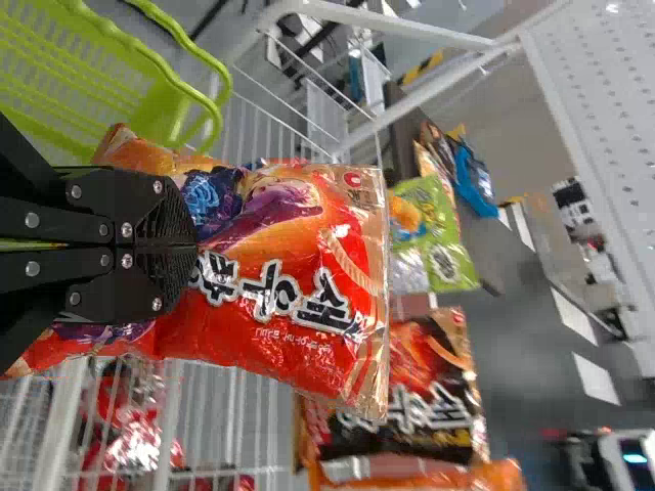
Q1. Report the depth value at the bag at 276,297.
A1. 19.1 centimeters

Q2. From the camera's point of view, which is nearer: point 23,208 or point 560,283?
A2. point 23,208

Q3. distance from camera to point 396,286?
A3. 50.2 centimeters

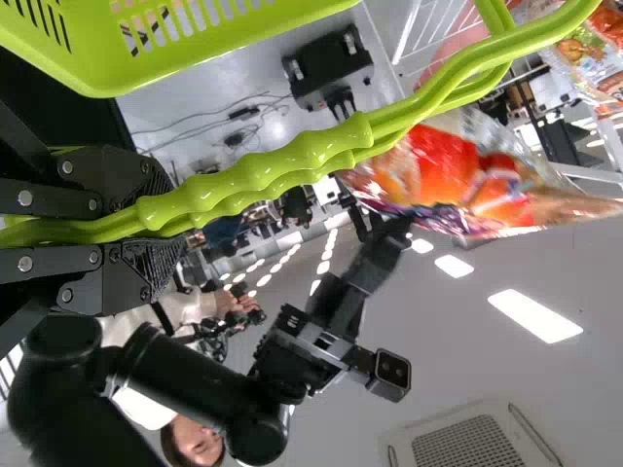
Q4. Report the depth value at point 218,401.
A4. 42.2 centimeters

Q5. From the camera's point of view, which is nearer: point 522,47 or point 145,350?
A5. point 522,47

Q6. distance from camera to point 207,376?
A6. 43.9 centimeters

